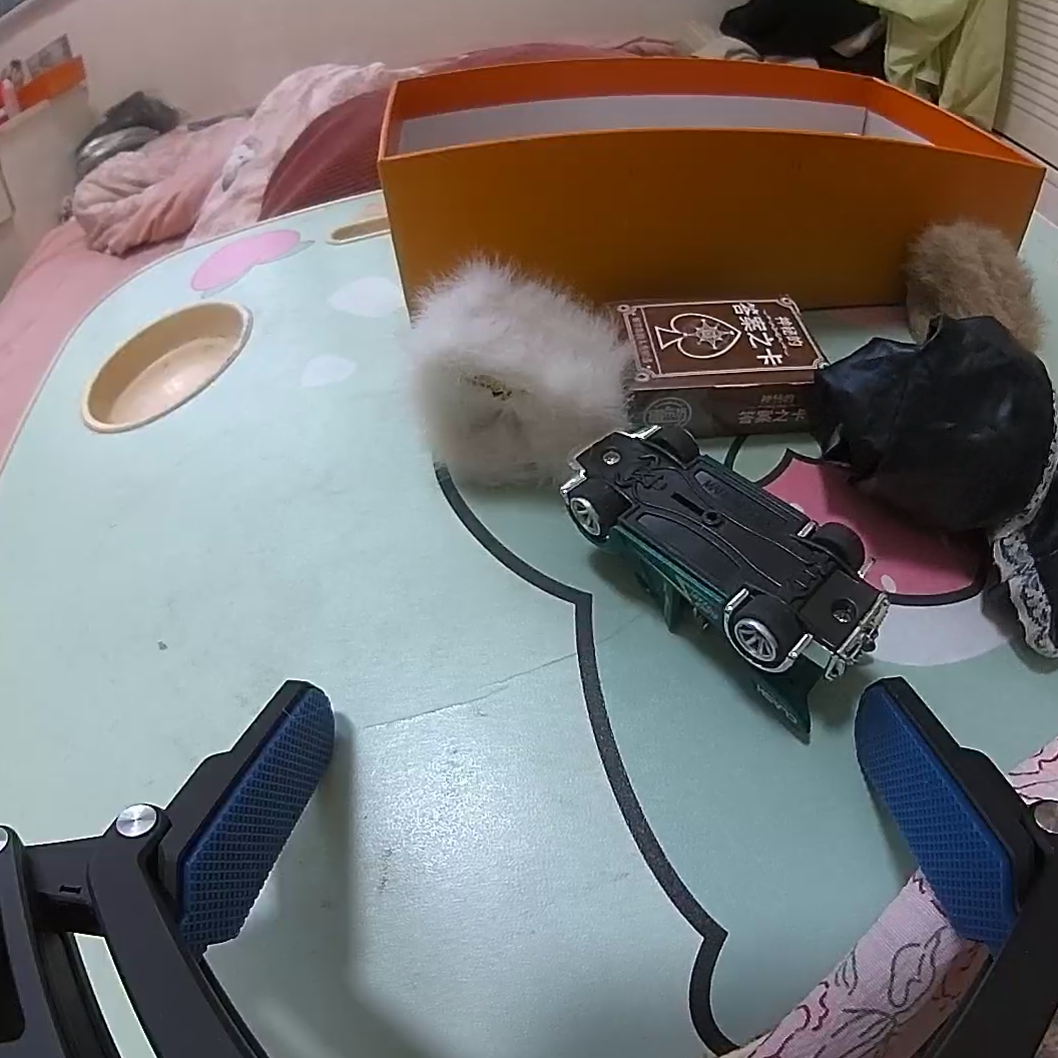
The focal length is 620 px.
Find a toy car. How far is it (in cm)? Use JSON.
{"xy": [721, 545], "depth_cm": 11.0}
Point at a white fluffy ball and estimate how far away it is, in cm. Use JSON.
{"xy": [511, 380], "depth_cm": 12.5}
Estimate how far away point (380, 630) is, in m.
0.125
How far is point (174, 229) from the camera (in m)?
0.681
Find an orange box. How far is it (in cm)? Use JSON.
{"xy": [696, 209], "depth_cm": 16.0}
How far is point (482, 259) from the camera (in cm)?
16.0
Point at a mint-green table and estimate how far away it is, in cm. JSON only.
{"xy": [195, 590], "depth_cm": 13.0}
